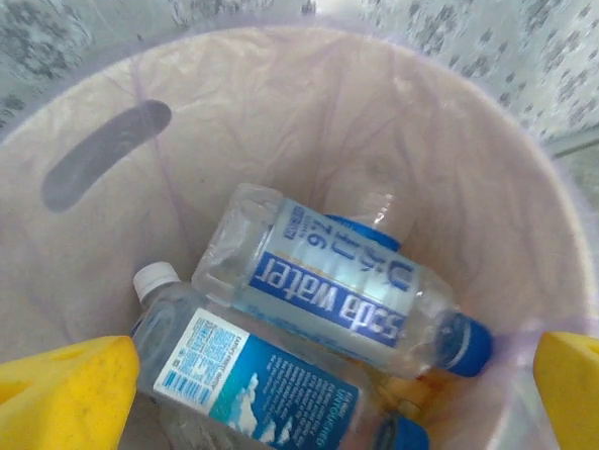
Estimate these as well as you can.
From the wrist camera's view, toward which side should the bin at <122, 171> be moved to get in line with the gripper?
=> right
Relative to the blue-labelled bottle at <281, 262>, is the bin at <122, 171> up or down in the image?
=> up
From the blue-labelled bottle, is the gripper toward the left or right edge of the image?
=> right
